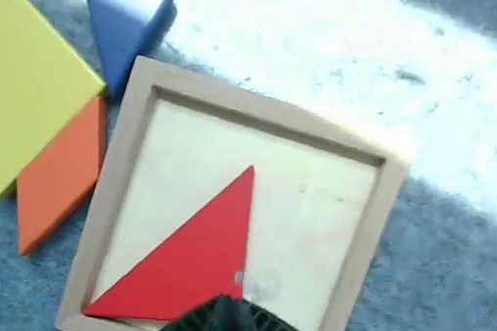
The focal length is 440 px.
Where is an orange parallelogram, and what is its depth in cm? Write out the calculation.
Pixel: (59, 172)
Opposite edges: (39, 154), (85, 197)
Apparent size = √((85 − 39)² + (197 − 154)²) = 63 px
Physical size ≈ 2.6 cm
Distance = focal length × physical size ÷ apparent size = 440 × 2.6 ÷ 63 = 18.2 cm
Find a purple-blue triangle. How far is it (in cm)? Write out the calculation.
Pixel: (125, 30)
Opposite edges: (96, 46), (166, 34)
Apparent size = √((166 − 96)² + (46 − 34)²) = 71 px
Physical size ≈ 2.9 cm
Distance = focal length × physical size ÷ apparent size = 440 × 2.9 ÷ 71 = 18.0 cm
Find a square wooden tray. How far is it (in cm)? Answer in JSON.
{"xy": [134, 116], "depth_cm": 18.5}
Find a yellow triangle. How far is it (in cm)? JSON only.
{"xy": [27, 80], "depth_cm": 18.5}
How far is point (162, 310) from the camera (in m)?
0.193
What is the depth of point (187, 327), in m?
0.110
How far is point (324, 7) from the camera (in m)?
0.186
